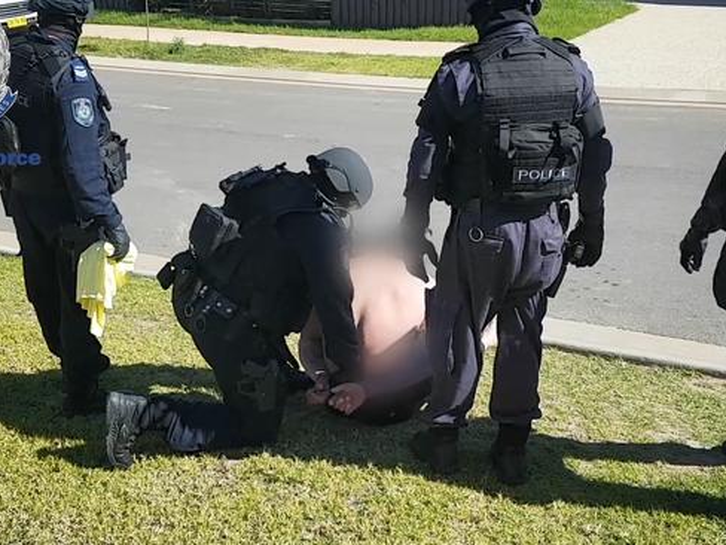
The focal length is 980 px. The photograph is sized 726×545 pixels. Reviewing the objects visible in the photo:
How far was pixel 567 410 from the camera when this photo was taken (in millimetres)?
4430

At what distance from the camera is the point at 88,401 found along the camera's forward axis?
14.3ft

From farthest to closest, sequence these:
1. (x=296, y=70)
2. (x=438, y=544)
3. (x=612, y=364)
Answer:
1. (x=296, y=70)
2. (x=612, y=364)
3. (x=438, y=544)

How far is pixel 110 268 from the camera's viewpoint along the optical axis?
3943mm

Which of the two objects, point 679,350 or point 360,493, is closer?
point 360,493

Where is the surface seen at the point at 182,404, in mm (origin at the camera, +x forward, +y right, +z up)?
(3959, -722, -527)

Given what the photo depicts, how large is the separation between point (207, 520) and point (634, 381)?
221 centimetres

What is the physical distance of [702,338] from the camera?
17.7 feet

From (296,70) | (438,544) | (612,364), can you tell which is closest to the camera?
(438,544)

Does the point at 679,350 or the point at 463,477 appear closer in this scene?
the point at 463,477

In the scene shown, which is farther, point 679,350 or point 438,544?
point 679,350

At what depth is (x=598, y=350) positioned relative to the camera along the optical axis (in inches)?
195

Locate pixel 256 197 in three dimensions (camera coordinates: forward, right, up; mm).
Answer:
(3766, -405, 287)

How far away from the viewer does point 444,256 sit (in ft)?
12.0

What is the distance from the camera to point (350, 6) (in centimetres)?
2004

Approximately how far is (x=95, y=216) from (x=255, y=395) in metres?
0.94

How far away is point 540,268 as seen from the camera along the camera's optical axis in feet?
11.6

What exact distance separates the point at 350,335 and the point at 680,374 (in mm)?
1882

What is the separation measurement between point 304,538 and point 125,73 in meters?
12.9

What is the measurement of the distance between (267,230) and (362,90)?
10120mm

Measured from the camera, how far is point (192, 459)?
12.9 feet

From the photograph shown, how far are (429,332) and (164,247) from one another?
3.80 metres

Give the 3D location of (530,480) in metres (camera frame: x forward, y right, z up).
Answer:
(3.82, 0.66, -0.81)
